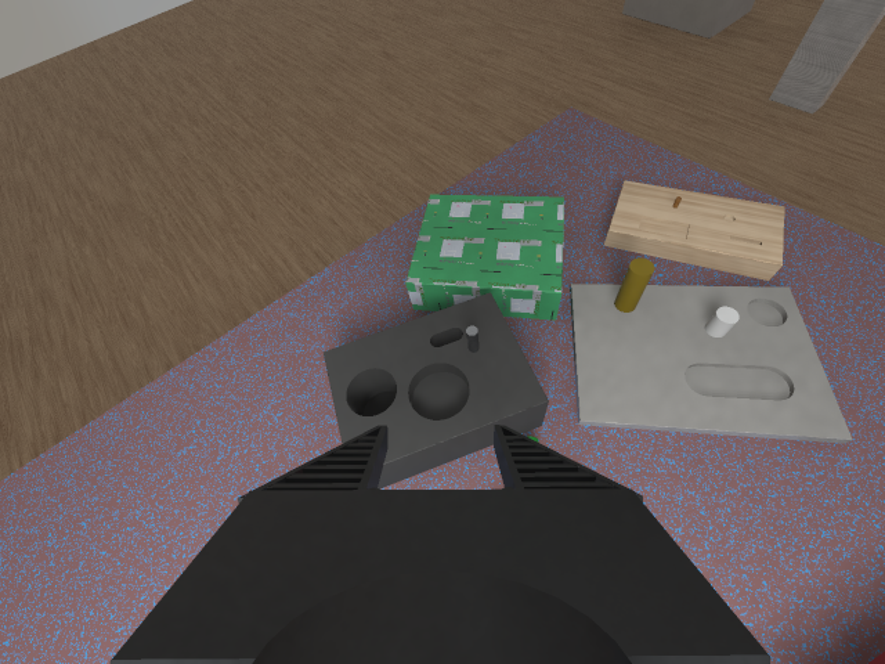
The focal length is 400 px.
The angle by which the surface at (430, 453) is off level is 89 deg.
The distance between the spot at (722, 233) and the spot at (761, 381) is 14.7 cm.
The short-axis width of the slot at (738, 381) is 3.0 cm.
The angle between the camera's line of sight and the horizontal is 57 deg.
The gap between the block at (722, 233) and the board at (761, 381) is 1.4 cm.
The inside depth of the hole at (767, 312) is 0.6 cm.
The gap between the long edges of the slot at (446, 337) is 1.3 cm.
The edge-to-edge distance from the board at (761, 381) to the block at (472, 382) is 2.9 cm.
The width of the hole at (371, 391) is 3.9 cm.
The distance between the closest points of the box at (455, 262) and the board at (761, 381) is 1.2 cm.
